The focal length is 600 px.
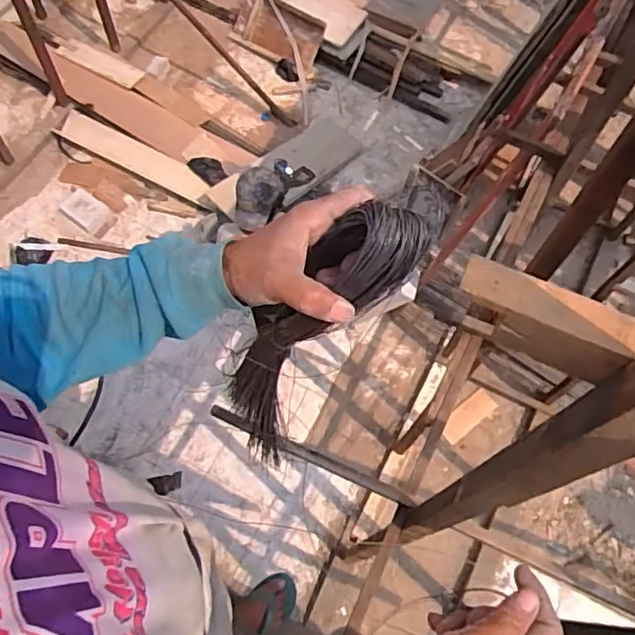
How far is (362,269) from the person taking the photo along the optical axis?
38.2cm

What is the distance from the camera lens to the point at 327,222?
1.403 ft

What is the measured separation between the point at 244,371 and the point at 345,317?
0.25 meters

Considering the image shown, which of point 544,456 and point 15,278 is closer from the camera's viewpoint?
point 15,278

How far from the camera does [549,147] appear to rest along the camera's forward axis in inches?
79.46

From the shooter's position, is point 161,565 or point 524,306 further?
point 524,306

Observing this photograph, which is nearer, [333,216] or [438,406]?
[333,216]

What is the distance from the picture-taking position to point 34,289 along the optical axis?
476 millimetres

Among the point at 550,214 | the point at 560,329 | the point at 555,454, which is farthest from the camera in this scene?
the point at 550,214

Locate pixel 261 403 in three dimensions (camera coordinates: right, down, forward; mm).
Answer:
(-59, 92, 637)

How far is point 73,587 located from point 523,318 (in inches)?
17.66

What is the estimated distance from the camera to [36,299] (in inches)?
18.67

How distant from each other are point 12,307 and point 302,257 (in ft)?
0.79

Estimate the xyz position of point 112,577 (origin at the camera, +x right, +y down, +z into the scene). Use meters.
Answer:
(-0.126, 0.159, 0.368)

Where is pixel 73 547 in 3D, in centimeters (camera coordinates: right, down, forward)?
(-14.1, 13.3, 34.7)

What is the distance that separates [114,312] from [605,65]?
2.24 m

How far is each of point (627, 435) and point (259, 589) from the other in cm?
101.2

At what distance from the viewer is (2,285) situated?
478mm

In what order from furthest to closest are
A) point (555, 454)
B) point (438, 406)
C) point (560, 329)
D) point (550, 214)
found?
point (550, 214), point (438, 406), point (555, 454), point (560, 329)

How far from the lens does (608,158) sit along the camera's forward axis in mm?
1152

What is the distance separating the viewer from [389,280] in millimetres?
386

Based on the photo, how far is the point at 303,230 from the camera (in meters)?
0.42

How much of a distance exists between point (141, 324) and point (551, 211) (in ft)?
6.07
